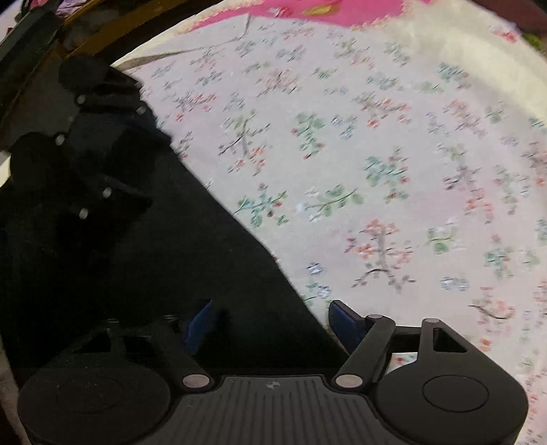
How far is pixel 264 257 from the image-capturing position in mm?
176

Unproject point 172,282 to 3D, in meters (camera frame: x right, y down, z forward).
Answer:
(-0.070, 0.041, 0.168)

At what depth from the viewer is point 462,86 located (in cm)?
21.6

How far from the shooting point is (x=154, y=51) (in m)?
0.356

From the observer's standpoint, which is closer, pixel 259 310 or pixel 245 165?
pixel 259 310

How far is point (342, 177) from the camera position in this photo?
0.203 meters

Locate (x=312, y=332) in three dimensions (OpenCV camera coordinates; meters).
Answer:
(0.023, 0.066, 0.146)

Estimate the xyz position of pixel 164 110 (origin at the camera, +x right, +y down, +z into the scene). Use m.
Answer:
(-0.135, -0.141, 0.282)

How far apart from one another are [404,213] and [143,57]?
47.1 centimetres

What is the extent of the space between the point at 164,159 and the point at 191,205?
0.214 feet

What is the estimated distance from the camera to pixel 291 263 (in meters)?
0.184

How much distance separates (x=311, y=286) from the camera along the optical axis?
176 millimetres

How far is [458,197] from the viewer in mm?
180

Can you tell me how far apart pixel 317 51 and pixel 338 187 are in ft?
0.673

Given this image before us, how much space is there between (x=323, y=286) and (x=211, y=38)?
1.370 feet

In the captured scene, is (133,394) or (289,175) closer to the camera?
(133,394)

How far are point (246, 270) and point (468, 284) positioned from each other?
0.559 feet

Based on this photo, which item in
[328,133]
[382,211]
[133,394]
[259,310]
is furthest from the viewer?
[328,133]

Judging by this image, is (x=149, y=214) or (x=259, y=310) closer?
(x=259, y=310)

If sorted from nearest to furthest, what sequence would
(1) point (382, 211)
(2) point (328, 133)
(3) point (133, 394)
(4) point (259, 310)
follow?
(3) point (133, 394), (4) point (259, 310), (1) point (382, 211), (2) point (328, 133)

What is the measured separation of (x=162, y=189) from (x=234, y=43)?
0.272m

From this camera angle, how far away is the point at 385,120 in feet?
0.712

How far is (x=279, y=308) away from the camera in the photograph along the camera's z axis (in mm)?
155
